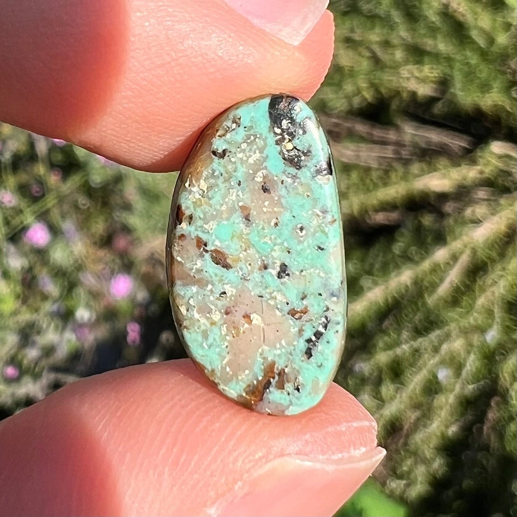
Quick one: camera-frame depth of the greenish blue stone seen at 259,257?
about 61 mm
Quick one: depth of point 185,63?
about 63 mm
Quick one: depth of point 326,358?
about 61 mm
